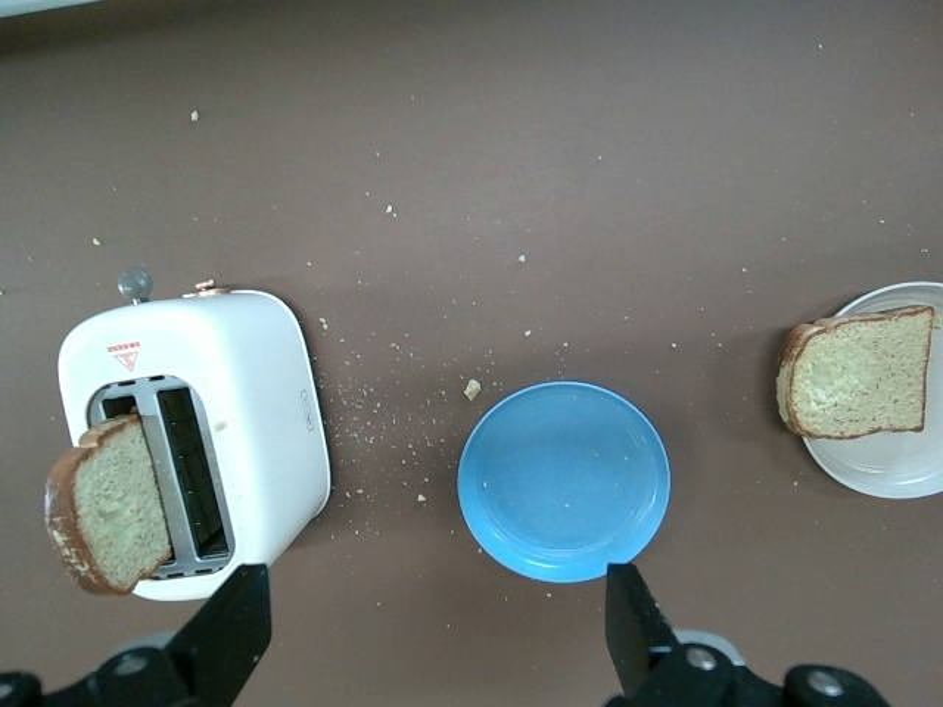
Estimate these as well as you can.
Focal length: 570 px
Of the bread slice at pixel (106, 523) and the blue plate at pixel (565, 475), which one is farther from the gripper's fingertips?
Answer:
the blue plate
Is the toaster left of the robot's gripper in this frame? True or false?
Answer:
true
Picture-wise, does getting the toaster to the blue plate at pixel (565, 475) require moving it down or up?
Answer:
down
